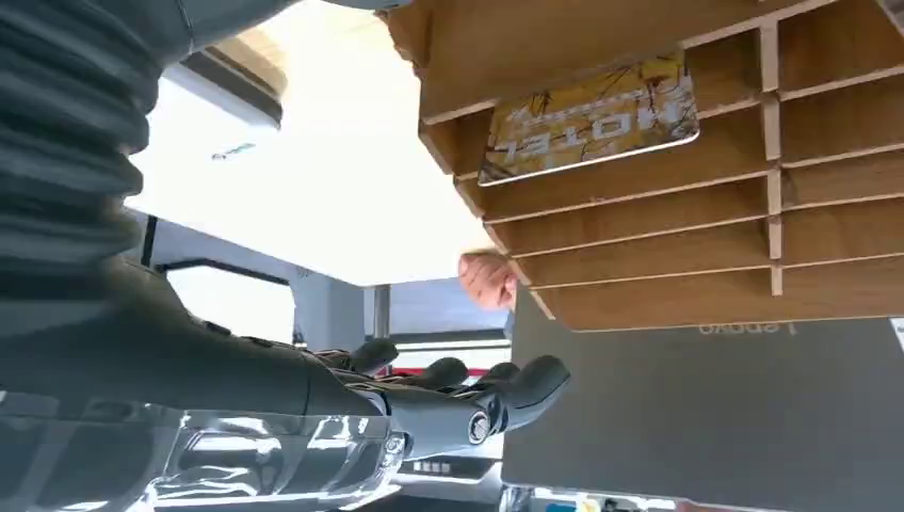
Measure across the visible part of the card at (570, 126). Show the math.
Real size ≈ 5.2 cm
Opposite edges: (484, 150), (692, 93)
Size in the image = √((692 - 484)² + (150 - 93)²) = 216 px
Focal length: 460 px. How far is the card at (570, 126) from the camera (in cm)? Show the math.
Depth = focal length × real size / size in the image = 460 × 5.2 / 216 = 11.1 cm
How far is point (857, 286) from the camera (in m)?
0.176
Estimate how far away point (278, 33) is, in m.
0.218
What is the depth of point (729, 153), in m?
0.146
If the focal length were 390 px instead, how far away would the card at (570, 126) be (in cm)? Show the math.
Depth = focal length × real size / size in the image = 390 × 5.2 / 216 = 9.4 cm
